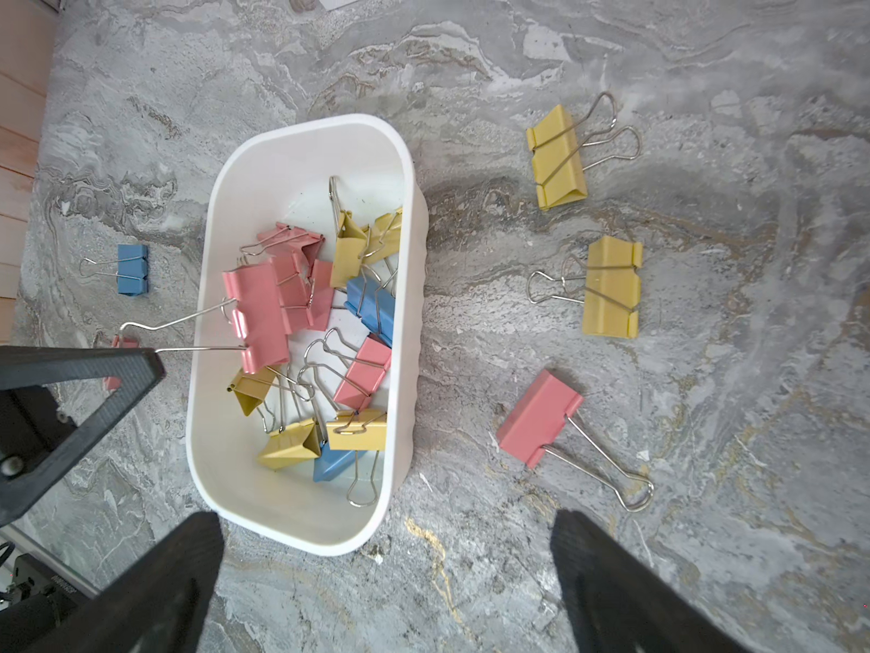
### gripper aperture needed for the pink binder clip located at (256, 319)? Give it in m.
0.025 meters

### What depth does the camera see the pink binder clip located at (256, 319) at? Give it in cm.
18.8 centimeters

